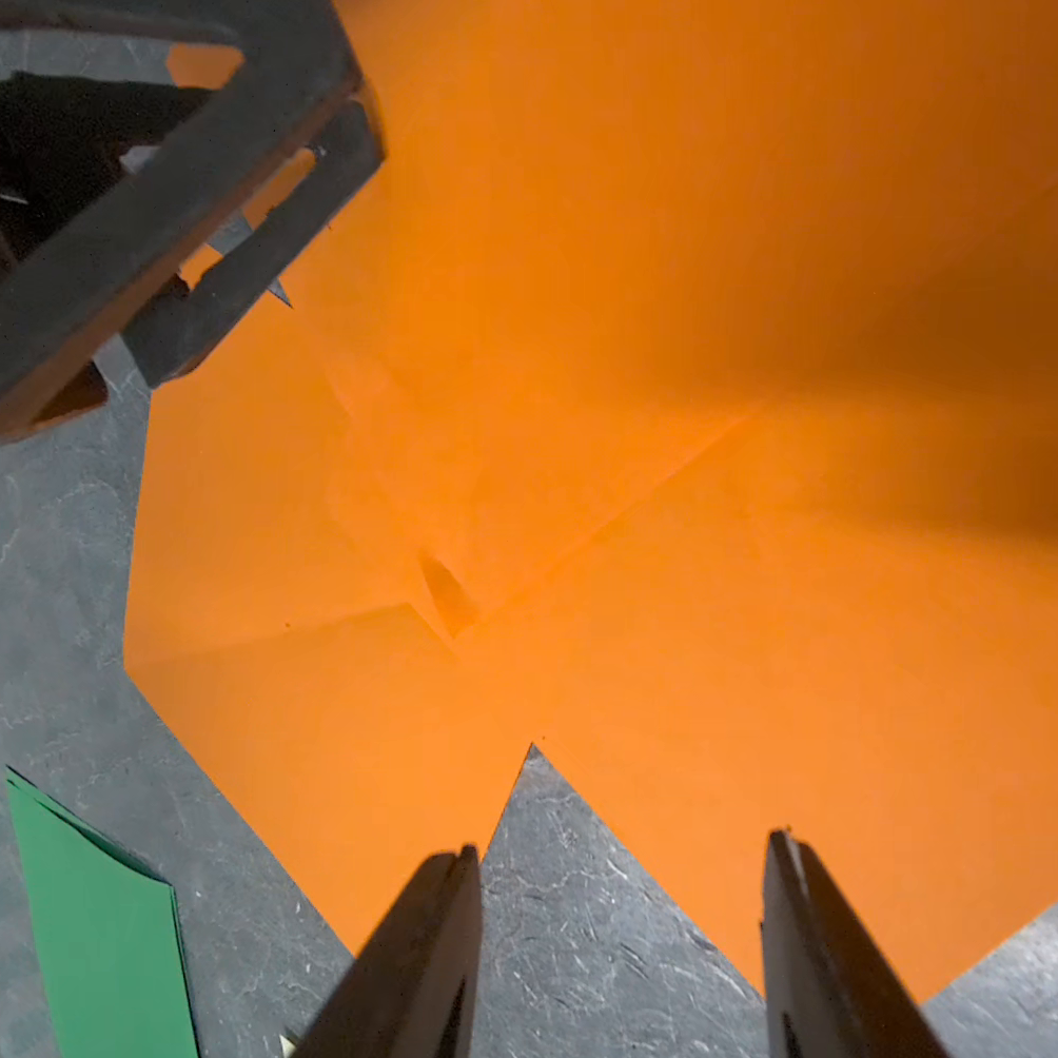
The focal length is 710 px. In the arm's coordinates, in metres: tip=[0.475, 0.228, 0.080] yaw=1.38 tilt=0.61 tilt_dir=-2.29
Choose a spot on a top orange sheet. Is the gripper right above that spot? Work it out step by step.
Top orange sheet: at (952, 329)
Going straight down, the gripper lands at: (775, 717)
Gap right in the image ≈ 0.028 m
Gap up in the image ≈ 0.075 m
Image right, in the arm's axes = (cos(yaw), sin(yaw)) = (cos(1.38), sin(1.38)) = (0.190, 0.982)
Image up, in the arm's axes = (-sin(yaw), cos(yaw)) = (-0.982, 0.190)
Move = gap right × image right + gap up × image up = 0.028 × (0.190, 0.982) + 0.075 × (-0.982, 0.190) = (-0.068, 0.042) m
Target = tip + move = (0.475, 0.228) + (-0.068, 0.042) = (0.407, 0.270) m
Length of the move = √((-0.068)² + 0.042²) = 0.080 m
Lined up (within 0.02 m)? 0.080 ≥ 0.02, so no
